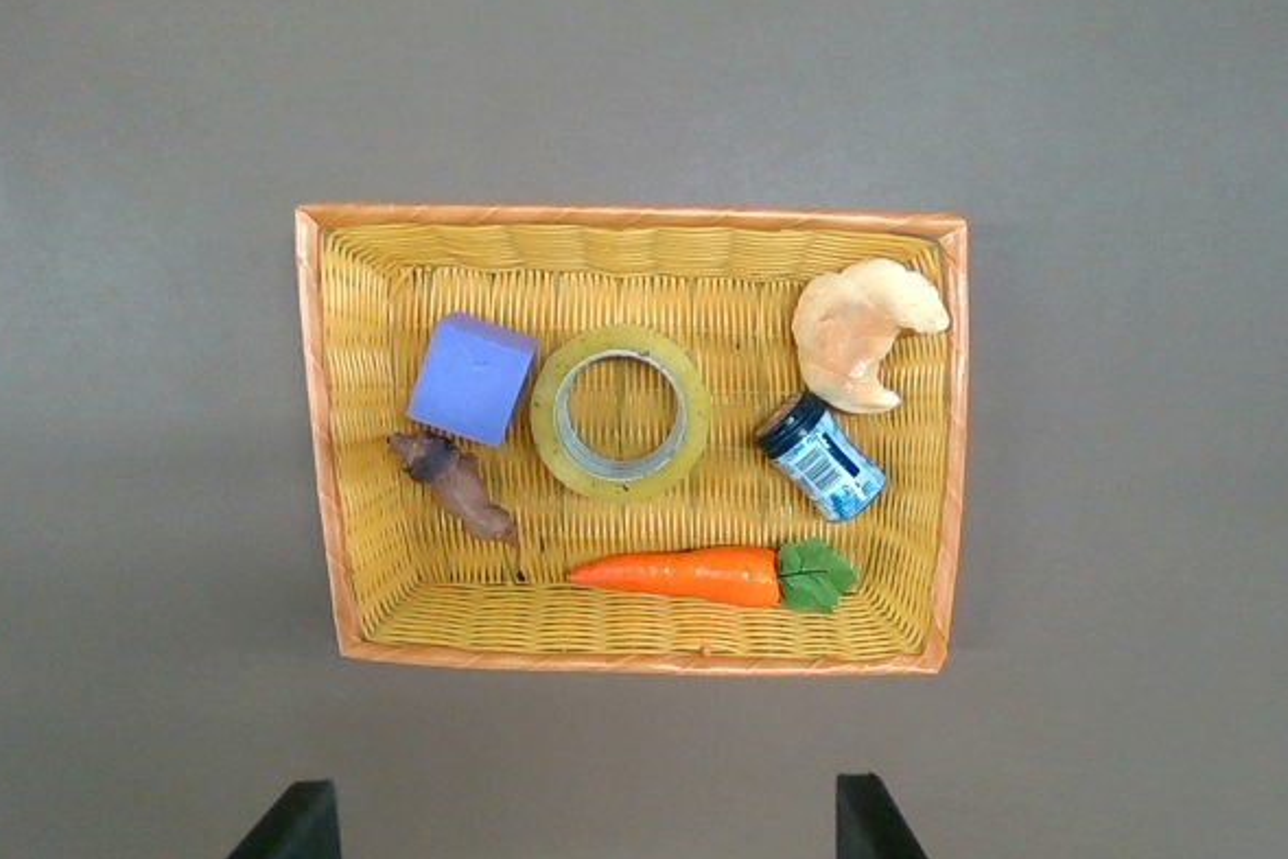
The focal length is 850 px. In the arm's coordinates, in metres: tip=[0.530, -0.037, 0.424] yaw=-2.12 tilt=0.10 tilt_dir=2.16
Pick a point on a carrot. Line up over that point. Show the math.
Carrot: pixel (803, 575)
Spot straight below the gripper: (648, 444)
Gap right in the image: about 0.102 m
Gap up in the image: about -0.083 m
Image right, in the arm's axes = (cos(yaw), sin(yaw)) = (cos(-2.12), sin(-2.12)) = (-0.522, -0.853)
Image up, in the arm's axes = (-sin(yaw), cos(yaw)) = (0.853, -0.522)
Move = gap right * image right + gap up * image up = 0.102 * (-0.522, -0.853) + (-0.083) * (0.853, -0.522) = (-0.124, -0.044) m
Goal = tip + move = (0.530, -0.037) + (-0.124, -0.044) = (0.406, -0.081) m
Distance to move = sqrt((-0.124)^2 + (-0.044)^2) = 0.132 m
Lined up before moving (within 0.02 m)? 0.132 >= 0.02, so no
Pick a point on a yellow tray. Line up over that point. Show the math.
Yellow tray: pixel (425, 593)
Spot straight below the gripper: (648, 444)
Gap right in the image: about -0.155 m
Gap up in the image: about -0.099 m
Image right, in the arm's axes = (cos(yaw), sin(yaw)) = (cos(-2.12), sin(-2.12)) = (-0.522, -0.853)
Image up, in the arm's axes = (-sin(yaw), cos(yaw)) = (0.853, -0.522)
Move = gap right * image right + gap up * image up = -0.155 * (-0.522, -0.853) + (-0.099) * (0.853, -0.522) = (-0.004, 0.184) m
Goal = tip + move = (0.530, -0.037) + (-0.004, 0.184) = (0.526, 0.147) m
Distance to move = sqrt((-0.004)^2 + 0.184^2) = 0.184 m
Lined up before moving (within 0.02 m)? 0.184 >= 0.02, so no
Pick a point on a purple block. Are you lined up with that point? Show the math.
Purple block: pixel (477, 359)
Spot straight below the gripper: (648, 444)
Gap right in the image: about -0.100 m
Gap up in the image: about 0.063 m
Image right, in the arm's axes = (cos(yaw), sin(yaw)) = (cos(-2.12), sin(-2.12)) = (-0.522, -0.853)
Image up, in the arm's axes = (-sin(yaw), cos(yaw)) = (0.853, -0.522)
Move = gap right * image right + gap up * image up = -0.100 * (-0.522, -0.853) + 0.063 * (0.853, -0.522) = (0.106, 0.052) m
Goal = tip + move = (0.530, -0.037) + (0.106, 0.052) = (0.636, 0.015) m
Distance to move = sqrt(0.106^2 + 0.052^2) = 0.118 m
Lined up (within 0.02 m)? 0.118 >= 0.02, so no
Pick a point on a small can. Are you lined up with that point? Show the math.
Small can: pixel (803, 440)
Spot straight below the gripper: (648, 444)
Gap right in the image: about 0.099 m
Gap up in the image: about 0.009 m
Image right, in the arm's axes = (cos(yaw), sin(yaw)) = (cos(-2.12), sin(-2.12)) = (-0.522, -0.853)
Image up, in the arm's axes = (-sin(yaw), cos(yaw)) = (0.853, -0.522)
Move = gap right * image right + gap up * image up = 0.099 * (-0.522, -0.853) + 0.009 * (0.853, -0.522) = (-0.044, -0.089) m
Goal = tip + move = (0.530, -0.037) + (-0.044, -0.089) = (0.486, -0.126) m
Distance to move = sqrt((-0.044)^2 + (-0.089)^2) = 0.099 m
Lined up (within 0.02 m)? 0.099 >= 0.02, so no
